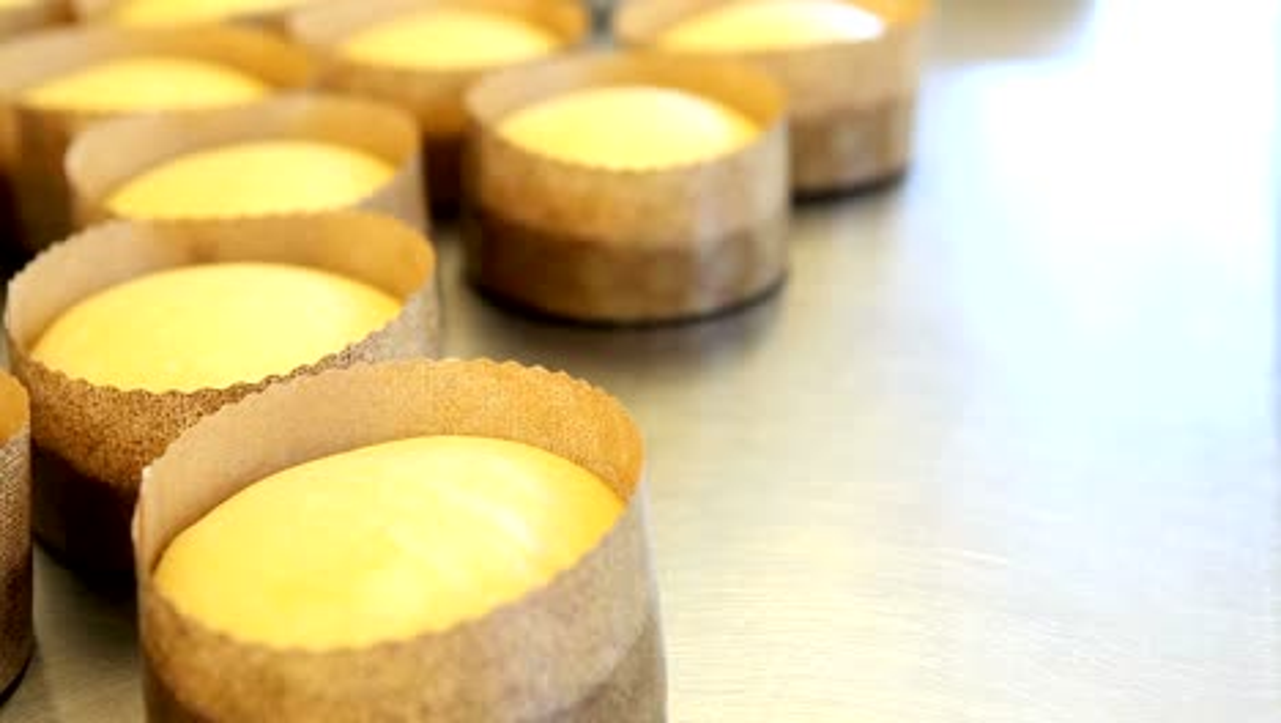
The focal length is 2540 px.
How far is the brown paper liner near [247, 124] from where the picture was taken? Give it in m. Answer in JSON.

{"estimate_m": 1.20}

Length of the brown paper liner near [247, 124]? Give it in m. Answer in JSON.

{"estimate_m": 0.16}

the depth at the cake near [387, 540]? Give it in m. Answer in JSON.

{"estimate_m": 0.83}

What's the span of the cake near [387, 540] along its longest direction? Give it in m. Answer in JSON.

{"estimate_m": 0.15}

